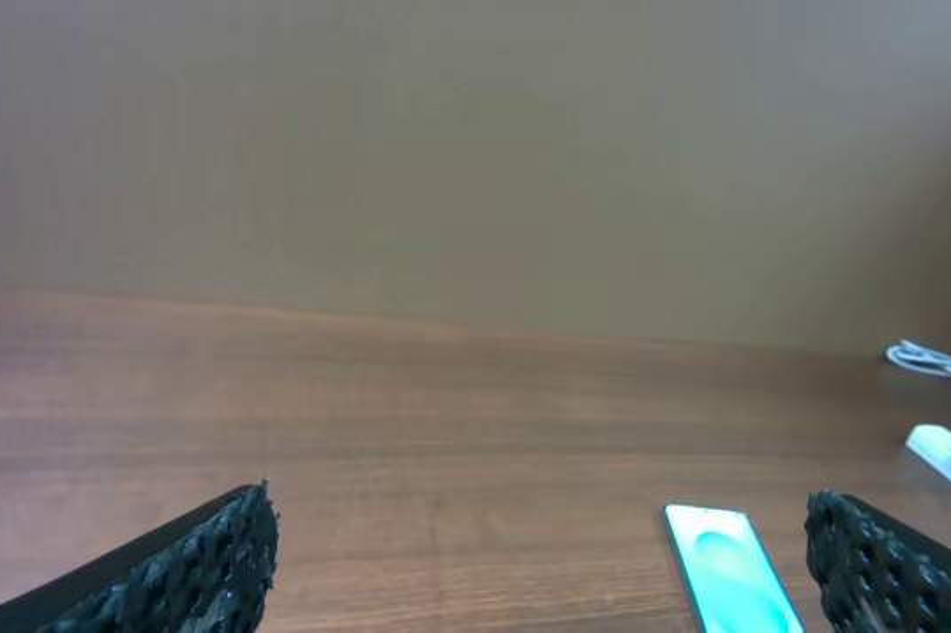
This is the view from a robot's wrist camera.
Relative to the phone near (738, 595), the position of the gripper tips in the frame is higher.
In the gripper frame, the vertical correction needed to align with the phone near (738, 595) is 25.8 centimeters down.
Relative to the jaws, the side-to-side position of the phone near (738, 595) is 12.3 centimeters right.
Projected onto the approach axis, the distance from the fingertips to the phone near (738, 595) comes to 18.6 centimeters.
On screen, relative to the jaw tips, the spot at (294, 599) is lower.
